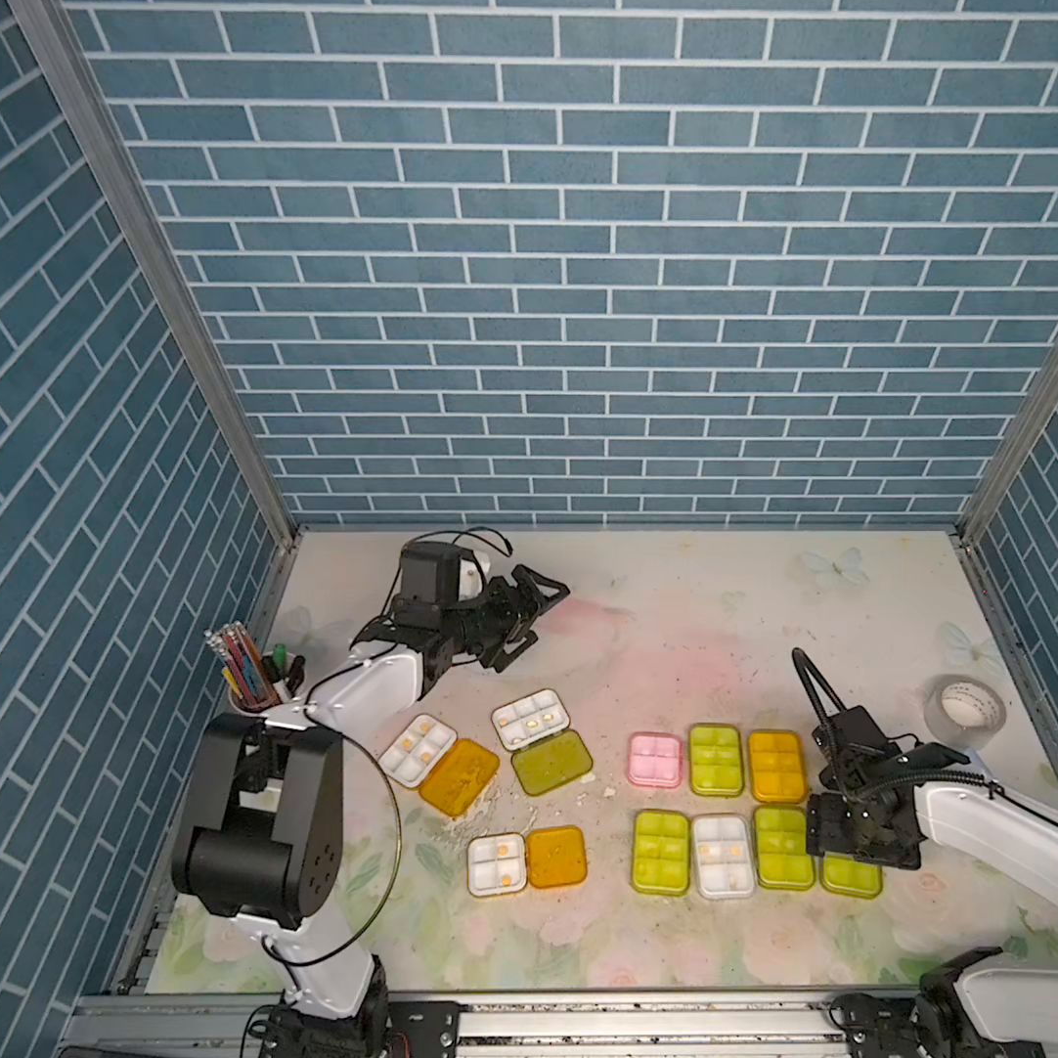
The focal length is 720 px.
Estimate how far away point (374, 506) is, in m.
1.249
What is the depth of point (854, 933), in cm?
82.8
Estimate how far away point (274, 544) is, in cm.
125.9
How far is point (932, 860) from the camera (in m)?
0.879
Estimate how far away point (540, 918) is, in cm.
83.8
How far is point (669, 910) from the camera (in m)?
0.845
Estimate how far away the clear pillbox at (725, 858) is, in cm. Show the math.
True span ≈ 10.4 cm
Edges: (725, 814), (725, 903)
Span in pixels = 903 − 814 = 89 px
Distance from the camera = focal length × true span ÷ span in pixels = 720 × 10.4 ÷ 89 = 84.1 cm
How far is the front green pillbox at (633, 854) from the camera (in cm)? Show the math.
True span ≈ 9.1 cm
Edges: (633, 815), (633, 892)
Span in pixels = 892 − 815 = 77 px
Distance from the camera = focal length × true span ÷ span in pixels = 720 × 9.1 ÷ 77 = 85.1 cm
